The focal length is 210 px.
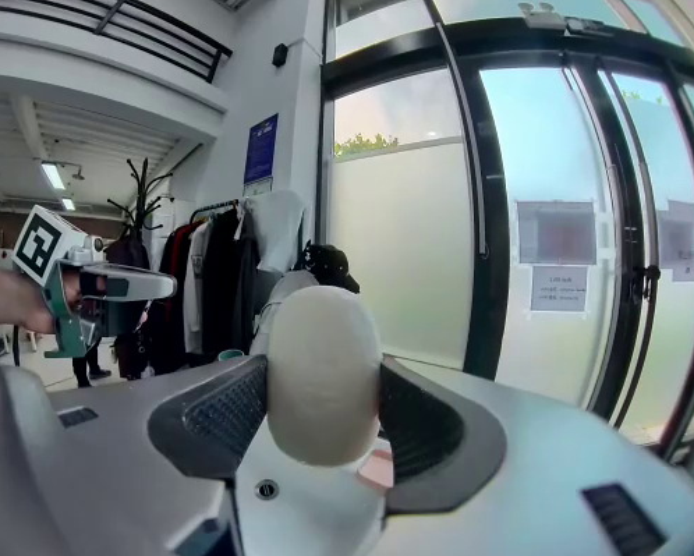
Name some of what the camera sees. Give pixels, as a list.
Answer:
- door notices (558,255)
- soap dish (376,467)

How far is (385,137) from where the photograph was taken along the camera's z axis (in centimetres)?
117.4

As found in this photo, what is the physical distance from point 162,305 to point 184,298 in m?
0.246

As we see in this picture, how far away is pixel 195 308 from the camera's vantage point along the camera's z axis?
88.9 cm

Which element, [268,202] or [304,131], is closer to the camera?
[268,202]

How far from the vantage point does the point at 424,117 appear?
41.11 inches

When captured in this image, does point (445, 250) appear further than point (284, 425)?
Yes

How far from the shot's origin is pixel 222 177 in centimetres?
142.4

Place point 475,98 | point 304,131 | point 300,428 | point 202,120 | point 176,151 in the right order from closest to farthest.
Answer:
1. point 300,428
2. point 475,98
3. point 304,131
4. point 202,120
5. point 176,151

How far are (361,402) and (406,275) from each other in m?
1.119

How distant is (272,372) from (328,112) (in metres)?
1.732

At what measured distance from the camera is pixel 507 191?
2.829 ft

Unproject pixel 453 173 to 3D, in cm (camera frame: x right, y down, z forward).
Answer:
(59.3, -55.6, 100.9)

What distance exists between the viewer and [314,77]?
1.150 metres

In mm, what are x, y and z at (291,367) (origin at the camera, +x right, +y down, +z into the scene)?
(-28, 48, 105)

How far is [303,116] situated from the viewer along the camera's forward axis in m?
1.106

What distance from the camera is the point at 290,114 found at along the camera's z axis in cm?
105.2

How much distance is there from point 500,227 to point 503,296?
0.320 m
